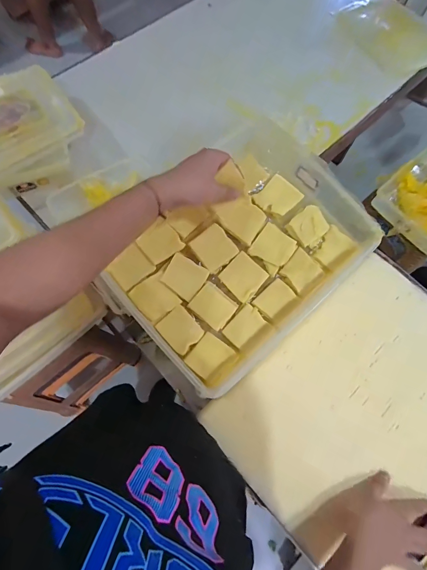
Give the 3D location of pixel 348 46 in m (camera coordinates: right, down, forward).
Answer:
(0.521, -0.919, 1.199)

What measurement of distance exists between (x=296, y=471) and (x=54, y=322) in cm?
56.4

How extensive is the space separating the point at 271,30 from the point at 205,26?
0.942 feet

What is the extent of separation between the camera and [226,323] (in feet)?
1.542

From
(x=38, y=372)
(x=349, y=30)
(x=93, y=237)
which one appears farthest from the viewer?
(x=349, y=30)

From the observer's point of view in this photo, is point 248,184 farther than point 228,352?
Yes

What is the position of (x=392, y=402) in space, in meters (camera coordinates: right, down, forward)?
(0.323, 0.212, 0.560)

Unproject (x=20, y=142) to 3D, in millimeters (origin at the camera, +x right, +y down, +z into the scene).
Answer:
(-508, -374, 818)

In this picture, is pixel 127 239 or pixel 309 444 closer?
pixel 127 239

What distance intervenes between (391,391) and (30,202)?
0.993 m

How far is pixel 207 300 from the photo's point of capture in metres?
0.478

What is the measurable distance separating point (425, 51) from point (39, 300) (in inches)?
61.54

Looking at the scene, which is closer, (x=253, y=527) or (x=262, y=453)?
(x=262, y=453)

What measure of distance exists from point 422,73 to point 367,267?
1.119 m

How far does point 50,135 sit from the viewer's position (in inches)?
32.87

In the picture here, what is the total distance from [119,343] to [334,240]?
907 mm

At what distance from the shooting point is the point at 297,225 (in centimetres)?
51.4

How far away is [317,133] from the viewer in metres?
1.034

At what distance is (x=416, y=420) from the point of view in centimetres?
54.9

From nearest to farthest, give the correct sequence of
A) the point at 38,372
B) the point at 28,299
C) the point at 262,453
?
the point at 28,299, the point at 262,453, the point at 38,372

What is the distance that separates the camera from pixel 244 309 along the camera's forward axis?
477 millimetres

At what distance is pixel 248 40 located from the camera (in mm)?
1165

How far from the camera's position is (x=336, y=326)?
0.604 meters
